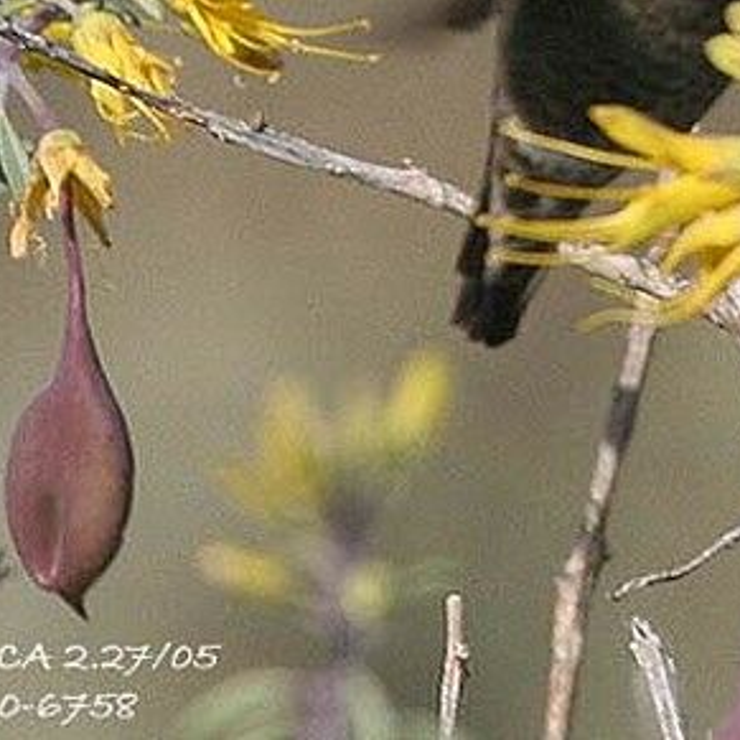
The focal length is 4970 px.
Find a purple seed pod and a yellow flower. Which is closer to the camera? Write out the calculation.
Purple seed pod: pixel (69, 461), depth ≈ 82.3 cm
Yellow flower: pixel (695, 204), depth ≈ 70.4 cm
Compare the depths: 70.4 < 82.3
Closer to the camera: yellow flower
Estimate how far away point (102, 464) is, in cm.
82.2
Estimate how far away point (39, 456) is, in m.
0.82
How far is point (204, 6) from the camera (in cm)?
90.0
